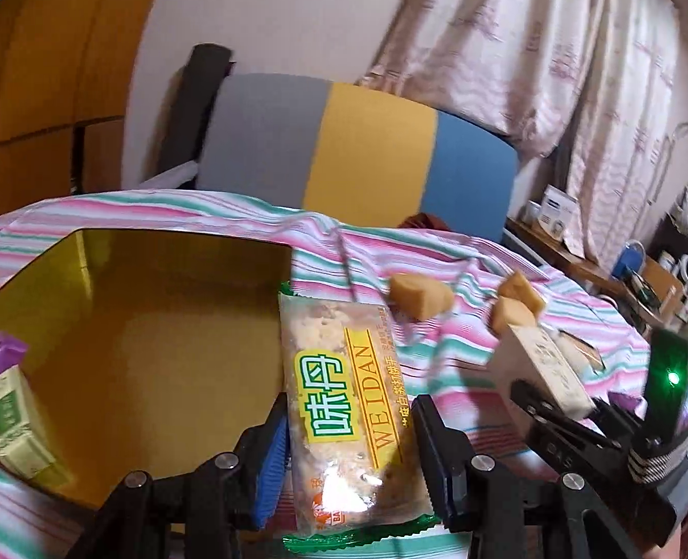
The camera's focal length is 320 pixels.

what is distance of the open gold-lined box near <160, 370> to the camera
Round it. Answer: 20 centimeters
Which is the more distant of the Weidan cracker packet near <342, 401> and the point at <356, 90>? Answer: The point at <356, 90>
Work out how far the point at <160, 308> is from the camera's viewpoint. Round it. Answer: 26 centimeters
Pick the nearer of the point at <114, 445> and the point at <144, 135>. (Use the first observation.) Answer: The point at <114, 445>
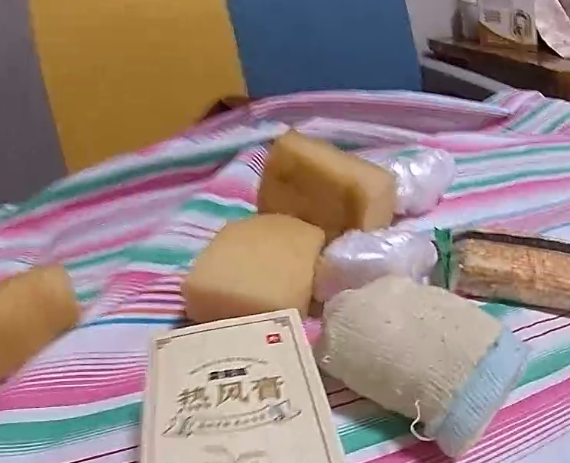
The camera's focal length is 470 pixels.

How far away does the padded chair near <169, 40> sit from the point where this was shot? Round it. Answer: 84 centimeters
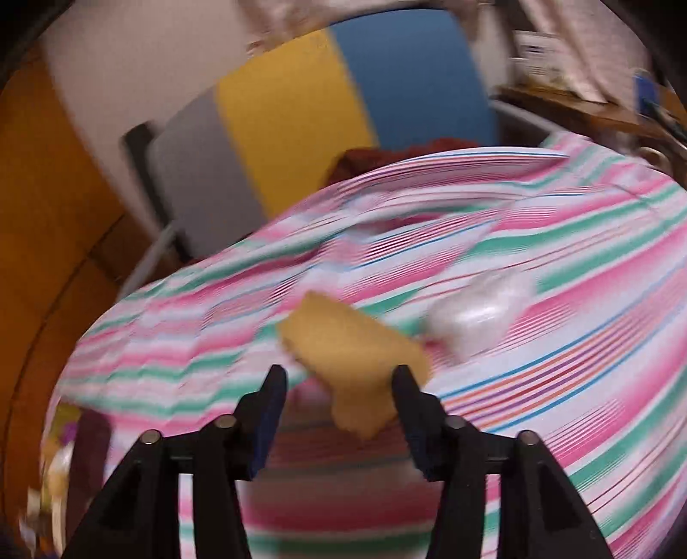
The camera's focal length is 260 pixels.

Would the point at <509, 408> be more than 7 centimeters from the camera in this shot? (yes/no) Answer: Yes
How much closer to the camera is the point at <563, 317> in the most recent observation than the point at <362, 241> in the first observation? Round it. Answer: 38 centimeters
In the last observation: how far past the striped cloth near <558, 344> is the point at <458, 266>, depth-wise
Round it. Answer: 6 centimeters
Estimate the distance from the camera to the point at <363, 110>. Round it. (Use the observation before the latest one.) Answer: 49 centimeters
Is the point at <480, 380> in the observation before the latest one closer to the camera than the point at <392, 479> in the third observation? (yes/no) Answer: No
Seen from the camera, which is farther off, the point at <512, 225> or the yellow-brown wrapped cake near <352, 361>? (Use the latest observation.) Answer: The point at <512, 225>
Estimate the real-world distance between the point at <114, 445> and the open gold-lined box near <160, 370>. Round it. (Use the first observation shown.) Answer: 7 centimeters
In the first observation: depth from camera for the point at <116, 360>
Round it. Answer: 20 centimeters
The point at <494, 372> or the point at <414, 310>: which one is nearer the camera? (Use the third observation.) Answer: The point at <494, 372>
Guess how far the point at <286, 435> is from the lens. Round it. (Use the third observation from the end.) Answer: 9 centimeters
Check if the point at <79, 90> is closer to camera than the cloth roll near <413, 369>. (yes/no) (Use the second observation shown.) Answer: No
